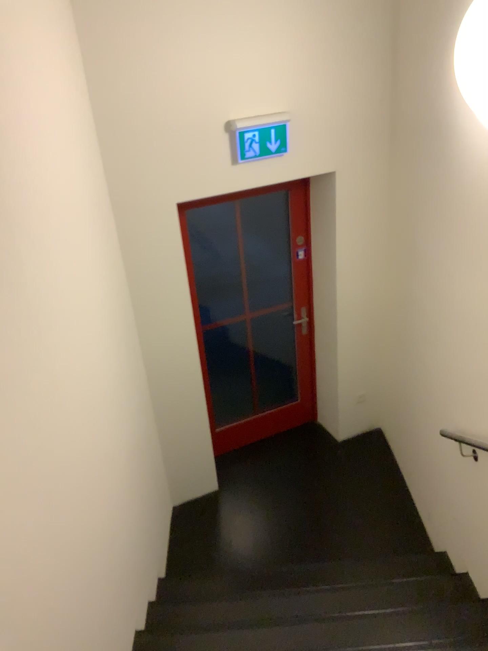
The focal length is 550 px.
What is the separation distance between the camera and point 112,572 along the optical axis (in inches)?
87.4

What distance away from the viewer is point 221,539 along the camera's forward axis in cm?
354

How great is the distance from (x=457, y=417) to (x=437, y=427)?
0.99 ft

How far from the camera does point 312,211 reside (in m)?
3.55

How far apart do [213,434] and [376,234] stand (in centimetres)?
190

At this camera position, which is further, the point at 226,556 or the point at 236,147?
the point at 226,556

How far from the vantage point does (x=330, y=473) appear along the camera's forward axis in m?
4.01

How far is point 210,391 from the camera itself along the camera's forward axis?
434 cm

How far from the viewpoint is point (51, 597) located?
160cm

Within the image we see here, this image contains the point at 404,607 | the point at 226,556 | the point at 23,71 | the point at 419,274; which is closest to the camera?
the point at 23,71

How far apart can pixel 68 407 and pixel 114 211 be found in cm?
132

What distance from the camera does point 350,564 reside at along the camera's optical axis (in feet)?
10.2

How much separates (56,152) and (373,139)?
2.07 m

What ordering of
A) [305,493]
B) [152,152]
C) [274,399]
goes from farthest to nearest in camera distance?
[274,399], [305,493], [152,152]

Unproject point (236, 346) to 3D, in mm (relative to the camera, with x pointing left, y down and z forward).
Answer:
(51, 214, 4258)

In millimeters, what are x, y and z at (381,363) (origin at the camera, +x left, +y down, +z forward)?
(-1021, 334, 4023)

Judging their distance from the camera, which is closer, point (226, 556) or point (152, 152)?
point (152, 152)

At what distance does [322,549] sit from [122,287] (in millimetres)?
1975

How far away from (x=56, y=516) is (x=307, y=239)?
2.50 meters

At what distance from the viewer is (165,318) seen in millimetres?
3264

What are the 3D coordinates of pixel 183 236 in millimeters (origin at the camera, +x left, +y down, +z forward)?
(342, -467, 3111)

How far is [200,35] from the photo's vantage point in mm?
2715

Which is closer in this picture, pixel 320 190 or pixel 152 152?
pixel 152 152
